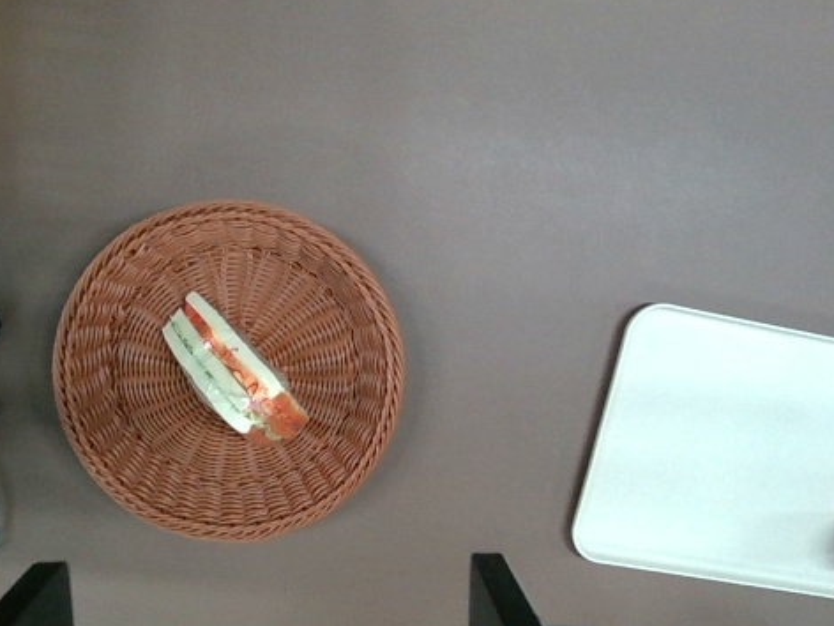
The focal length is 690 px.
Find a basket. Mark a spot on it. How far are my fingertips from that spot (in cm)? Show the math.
Where the fingertips would meet: at (308, 559), depth ≈ 16.3 cm
Basket: at (274, 273), depth ≈ 60.6 cm
Ahead = object depth − fingertip depth = 60.6 − 16.3 = 44.3 cm
Right of the fingertips ≈ -6.3 cm
Down from the fingertips ≈ -11.1 cm
Distance = √(ahead² + right² + down²) = √(44.3² + (-6.3)² + (-11.1)²) = 46.1 cm
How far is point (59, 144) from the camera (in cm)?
58.4
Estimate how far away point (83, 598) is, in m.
0.658
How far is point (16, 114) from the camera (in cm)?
57.8
